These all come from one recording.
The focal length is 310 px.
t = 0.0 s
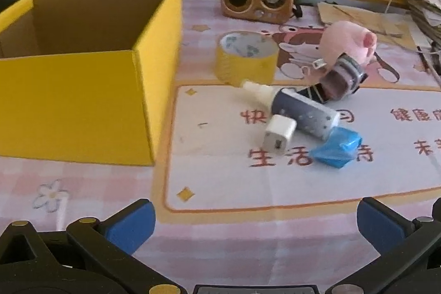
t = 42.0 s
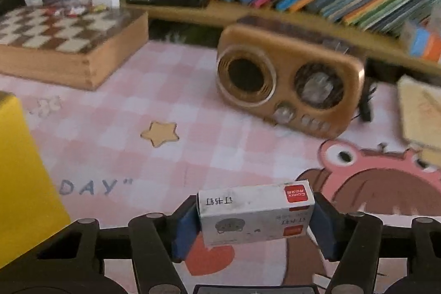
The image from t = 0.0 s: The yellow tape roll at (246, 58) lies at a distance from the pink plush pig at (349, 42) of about 14.5 cm.
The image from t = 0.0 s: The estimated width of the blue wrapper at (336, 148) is 3.2 cm.
